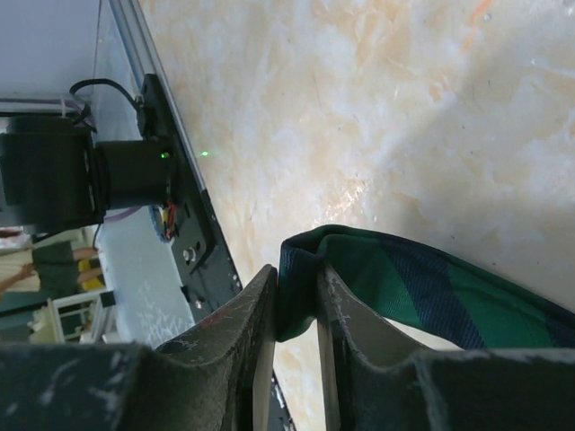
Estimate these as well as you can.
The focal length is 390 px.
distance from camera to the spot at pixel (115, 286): 74.3 cm
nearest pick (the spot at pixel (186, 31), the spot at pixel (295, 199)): the spot at pixel (295, 199)
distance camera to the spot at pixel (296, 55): 21.3 cm
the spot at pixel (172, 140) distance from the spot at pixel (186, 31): 9.6 cm
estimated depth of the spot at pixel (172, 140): 36.9 cm
